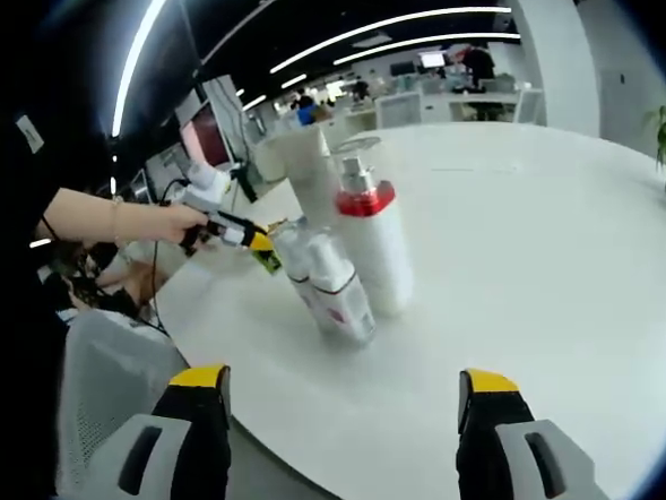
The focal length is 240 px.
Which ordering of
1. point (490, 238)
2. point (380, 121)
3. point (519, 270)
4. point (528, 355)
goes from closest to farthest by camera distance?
point (528, 355), point (519, 270), point (490, 238), point (380, 121)

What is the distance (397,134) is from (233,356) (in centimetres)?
95.7

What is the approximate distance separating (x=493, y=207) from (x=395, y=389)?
1.009ft

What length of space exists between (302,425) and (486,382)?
0.531 feet

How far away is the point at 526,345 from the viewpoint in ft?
0.478

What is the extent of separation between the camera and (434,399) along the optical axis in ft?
0.488

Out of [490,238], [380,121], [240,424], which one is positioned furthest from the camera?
[380,121]

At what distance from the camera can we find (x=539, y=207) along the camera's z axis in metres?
0.270

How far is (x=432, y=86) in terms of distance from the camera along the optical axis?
9.468 feet

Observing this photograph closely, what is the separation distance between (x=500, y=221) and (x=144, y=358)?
0.537 meters

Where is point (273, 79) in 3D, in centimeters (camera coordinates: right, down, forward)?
(-142.1, -403.5, 447.0)

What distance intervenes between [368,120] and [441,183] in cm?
238.9

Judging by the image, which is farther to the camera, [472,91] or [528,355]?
[472,91]

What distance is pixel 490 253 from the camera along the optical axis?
0.802 feet

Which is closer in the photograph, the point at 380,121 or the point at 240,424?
the point at 240,424

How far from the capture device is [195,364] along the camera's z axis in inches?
10.15

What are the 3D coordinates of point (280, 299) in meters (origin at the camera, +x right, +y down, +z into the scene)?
(-0.070, 0.066, 0.311)

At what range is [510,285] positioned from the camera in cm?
20.0

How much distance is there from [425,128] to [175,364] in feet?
3.573

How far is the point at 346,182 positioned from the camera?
16.5 centimetres

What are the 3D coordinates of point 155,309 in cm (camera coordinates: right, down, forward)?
(-41.0, 13.1, 42.7)

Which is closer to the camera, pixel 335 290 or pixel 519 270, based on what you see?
pixel 335 290

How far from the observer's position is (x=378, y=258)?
0.603ft
